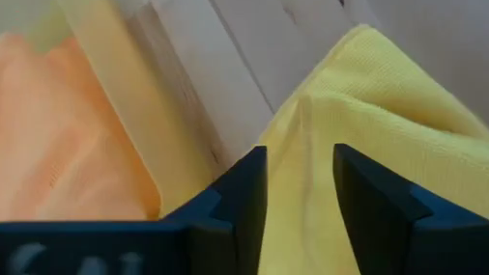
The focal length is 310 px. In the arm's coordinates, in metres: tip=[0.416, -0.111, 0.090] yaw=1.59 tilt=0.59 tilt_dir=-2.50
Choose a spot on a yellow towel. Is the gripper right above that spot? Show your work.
Yellow towel: at (368, 102)
Where the gripper would land: (340, 151)
Gap right in the picture ≈ 0.020 m
Gap up in the picture ≈ 0.027 m
Picture right, in the arm's axes = (cos(yaw), sin(yaw)) = (cos(1.59), sin(1.59)) = (-0.019, 1.000)
Picture up, in the arm's axes = (-sin(yaw), cos(yaw)) = (-1.000, -0.019)
Move = gap right × picture right + gap up × picture up = 0.020 × (-0.019, 1.000) + 0.027 × (-1.000, -0.019) = (-0.027, 0.019) m
Goal = tip + move = (0.416, -0.111) + (-0.027, 0.019) = (0.389, -0.092) m
Length of the move = √((-0.027)² + 0.019²) = 0.033 m
Lined up (within 0.02 m)? 0.033 ≥ 0.02, so no
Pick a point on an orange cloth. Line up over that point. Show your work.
Orange cloth: at (50, 167)
Where the gripper would land: (340, 151)
Gap right in the picture ≈ -0.157 m
Gap up in the picture ≈ -0.009 m
Picture right, in the arm's axes = (cos(yaw), sin(yaw)) = (cos(1.59), sin(1.59)) = (-0.019, 1.000)
Picture up, in the arm's axes = (-sin(yaw), cos(yaw)) = (-1.000, -0.019)
Move = gap right × picture right + gap up × picture up = -0.157 × (-0.019, 1.000) + (-0.009) × (-1.000, -0.019) = (0.012, -0.157) m
Goal = tip + move = (0.416, -0.111) + (0.012, -0.157) = (0.428, -0.268) m
Length of the move = √(0.012² + (-0.157)²) = 0.157 m
Already lined up (within 0.02 m)? 0.157 ≥ 0.02, so no
